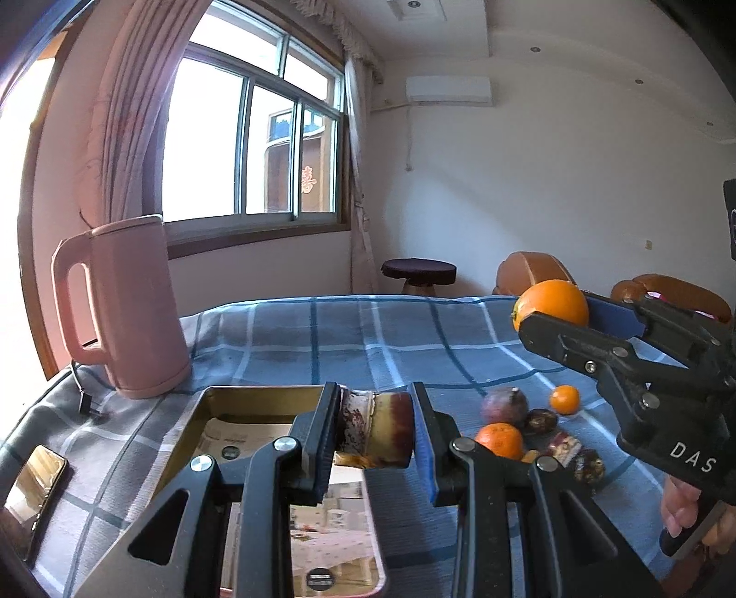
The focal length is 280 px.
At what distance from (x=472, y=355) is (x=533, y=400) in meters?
0.14

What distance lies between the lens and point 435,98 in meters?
1.96

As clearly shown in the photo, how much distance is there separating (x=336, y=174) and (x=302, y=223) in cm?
69.2

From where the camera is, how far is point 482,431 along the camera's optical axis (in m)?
0.23

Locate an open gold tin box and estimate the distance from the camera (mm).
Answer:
[258, 398], 259 mm

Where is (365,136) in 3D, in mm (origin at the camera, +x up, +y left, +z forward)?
(1605, 50, 2144)

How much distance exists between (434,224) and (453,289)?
647 mm

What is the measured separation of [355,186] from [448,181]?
85.5 centimetres

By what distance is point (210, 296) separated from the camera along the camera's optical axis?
3.894 feet

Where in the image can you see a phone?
(35, 485)

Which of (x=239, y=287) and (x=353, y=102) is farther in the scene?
(x=353, y=102)

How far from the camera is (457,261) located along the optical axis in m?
2.54

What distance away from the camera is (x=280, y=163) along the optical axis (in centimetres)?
162.2

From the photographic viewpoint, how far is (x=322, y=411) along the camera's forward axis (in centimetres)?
9.4

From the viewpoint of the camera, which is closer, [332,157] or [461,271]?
[332,157]

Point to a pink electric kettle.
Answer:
(122, 306)

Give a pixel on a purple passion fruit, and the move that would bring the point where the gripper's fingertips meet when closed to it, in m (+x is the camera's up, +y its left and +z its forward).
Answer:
(505, 406), offset (-0.052, -0.132, 0.114)

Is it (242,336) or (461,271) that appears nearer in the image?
(242,336)

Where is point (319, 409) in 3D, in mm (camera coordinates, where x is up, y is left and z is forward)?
(-33, 18, 95)

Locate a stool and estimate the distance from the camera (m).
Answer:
[419,272], 2.145 m

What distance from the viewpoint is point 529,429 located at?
9.70 inches

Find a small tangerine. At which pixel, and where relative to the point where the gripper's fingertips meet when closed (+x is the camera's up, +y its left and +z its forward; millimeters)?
[565, 398], offset (-62, -231, 138)

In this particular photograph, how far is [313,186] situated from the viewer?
2081 mm
